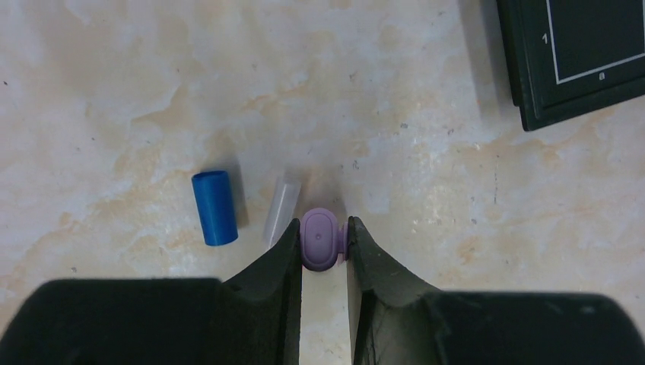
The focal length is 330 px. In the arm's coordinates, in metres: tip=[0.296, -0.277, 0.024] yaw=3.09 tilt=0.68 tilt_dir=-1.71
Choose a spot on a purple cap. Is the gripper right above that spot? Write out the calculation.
Purple cap: at (318, 242)
Where the gripper would land: (327, 225)
Offset right in the image ≈ -0.006 m
Offset up in the image ≈ 0.004 m
Image right, in the arm's axes = (cos(yaw), sin(yaw)) = (cos(3.09), sin(3.09)) = (-0.999, 0.052)
Image up, in the arm's axes = (-sin(yaw), cos(yaw)) = (-0.052, -0.999)
Move = offset right * image right + offset up * image up = -0.006 * (-0.999, 0.052) + 0.004 * (-0.052, -0.999) = (0.006, -0.004) m
New position = tip + move = (0.296, -0.277) + (0.006, -0.004) = (0.302, -0.281) m
Length of the move = sqrt(0.006^2 + (-0.004)^2) = 0.007 m
Lined up (within 0.02 m)? 0.007 < 0.02, so yes
